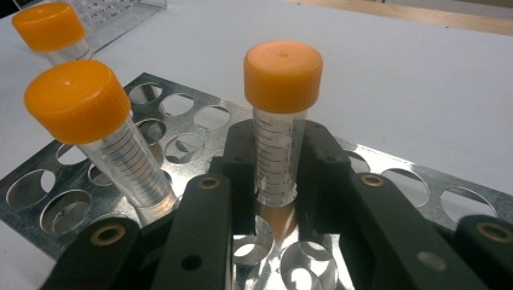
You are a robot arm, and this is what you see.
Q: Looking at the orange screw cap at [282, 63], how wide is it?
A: 1.8 centimeters
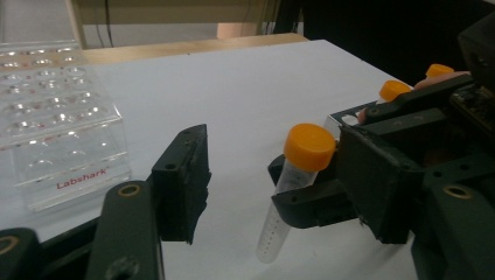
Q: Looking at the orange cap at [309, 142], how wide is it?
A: 2.0 centimeters
